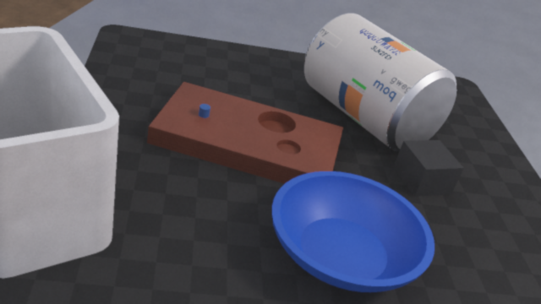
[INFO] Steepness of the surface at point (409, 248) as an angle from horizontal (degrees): 48
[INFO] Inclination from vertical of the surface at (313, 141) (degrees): 90
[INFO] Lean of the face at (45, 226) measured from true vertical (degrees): 0
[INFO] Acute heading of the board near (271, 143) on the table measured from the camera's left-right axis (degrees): 13
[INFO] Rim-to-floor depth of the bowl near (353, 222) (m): 0.02
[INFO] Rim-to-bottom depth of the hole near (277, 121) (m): 0.01
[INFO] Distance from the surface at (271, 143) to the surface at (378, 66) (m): 0.10
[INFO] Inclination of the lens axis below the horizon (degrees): 34
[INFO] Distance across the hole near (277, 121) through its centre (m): 0.03
